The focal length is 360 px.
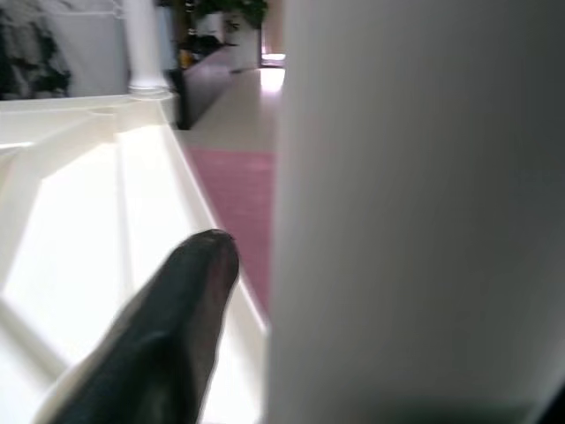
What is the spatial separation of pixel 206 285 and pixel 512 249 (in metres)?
0.05

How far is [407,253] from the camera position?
0.04m

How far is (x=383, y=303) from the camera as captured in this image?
47 millimetres

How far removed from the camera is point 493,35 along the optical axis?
0.108 feet

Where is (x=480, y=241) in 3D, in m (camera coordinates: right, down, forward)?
(0.023, 0.004, 0.040)

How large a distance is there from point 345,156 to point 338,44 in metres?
0.01

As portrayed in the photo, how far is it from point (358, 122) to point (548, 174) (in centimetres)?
2.0

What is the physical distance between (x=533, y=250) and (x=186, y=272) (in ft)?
0.19

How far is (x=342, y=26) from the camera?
1.54 inches

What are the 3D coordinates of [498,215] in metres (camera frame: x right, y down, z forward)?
(0.024, 0.001, 0.038)

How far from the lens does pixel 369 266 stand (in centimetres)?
4.6

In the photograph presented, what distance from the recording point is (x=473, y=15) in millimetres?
33

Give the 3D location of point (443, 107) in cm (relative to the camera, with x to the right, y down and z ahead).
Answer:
(1.7, -1.0, 3.6)

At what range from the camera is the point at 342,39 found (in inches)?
1.55

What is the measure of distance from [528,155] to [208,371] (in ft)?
0.21

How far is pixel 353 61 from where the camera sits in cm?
3.9

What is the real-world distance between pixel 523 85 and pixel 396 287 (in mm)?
26

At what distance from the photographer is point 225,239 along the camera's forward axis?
0.09 metres
